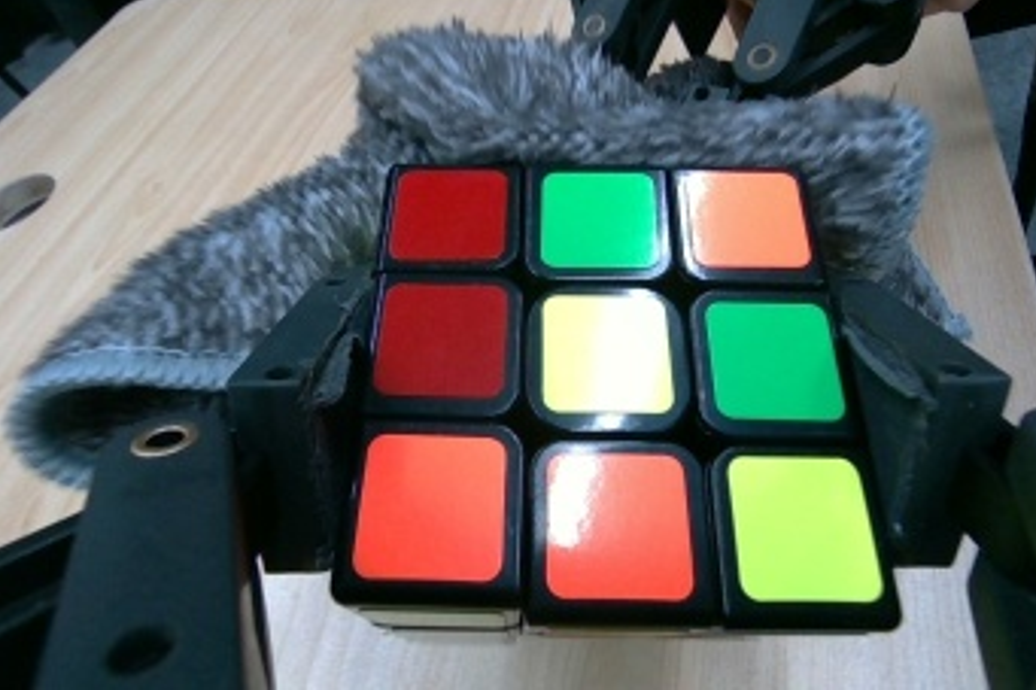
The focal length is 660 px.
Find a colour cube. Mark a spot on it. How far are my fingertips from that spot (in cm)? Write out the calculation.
Where the fingertips would meet: at (602, 337), depth ≈ 11.2 cm
Colour cube: at (618, 484), depth ≈ 7.8 cm
Forward = object depth − fingertip depth = 7.8 − 11.2 = -3.4 cm
Right of the fingertips ≈ -0.1 cm
Down from the fingertips ≈ 1.7 cm
Distance = √(forward² + right² + down²) = √((-3.4)² + (-0.1)² + 1.7²) = 3.8 cm
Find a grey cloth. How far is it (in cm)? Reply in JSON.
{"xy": [174, 320], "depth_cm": 11.4}
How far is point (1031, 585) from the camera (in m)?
0.07
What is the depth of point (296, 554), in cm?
7.9
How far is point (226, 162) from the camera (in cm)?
37.4
